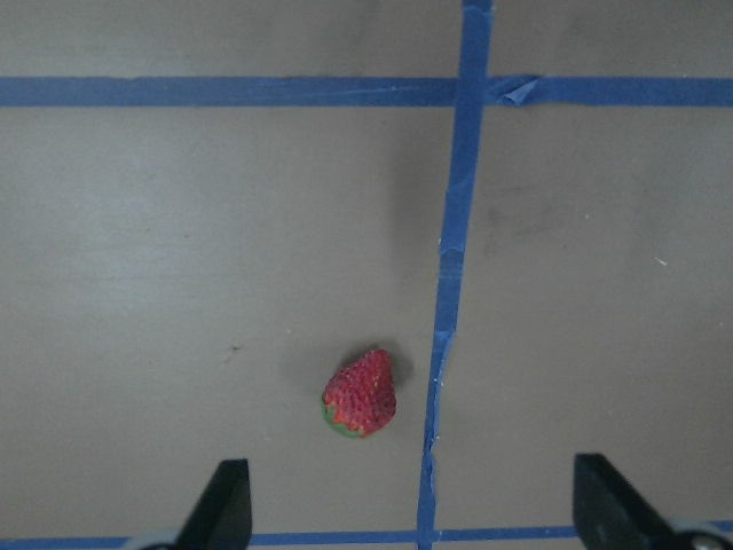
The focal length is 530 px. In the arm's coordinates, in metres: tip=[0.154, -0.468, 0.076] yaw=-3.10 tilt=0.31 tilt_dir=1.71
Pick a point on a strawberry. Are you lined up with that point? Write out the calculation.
Strawberry: at (360, 403)
Where the gripper would land: (390, 334)
Offset right in the picture ~ -0.015 m
Offset up in the picture ~ -0.016 m
Picture right, in the arm's axes = (cos(yaw), sin(yaw)) = (cos(-3.10), sin(-3.10)) = (-0.999, -0.042)
Picture up, in the arm's axes = (-sin(yaw), cos(yaw)) = (0.042, -0.999)
Move = offset right * picture right + offset up * picture up = -0.015 * (-0.999, -0.042) + (-0.016) * (0.042, -0.999) = (0.014, 0.017) m
Target = tip + move = (0.154, -0.468) + (0.014, 0.017) = (0.168, -0.451) m
Length of the move = sqrt(0.014**2 + 0.017**2) = 0.022 m
Lined up (within 0.02 m)? 0.022 >= 0.02, so no
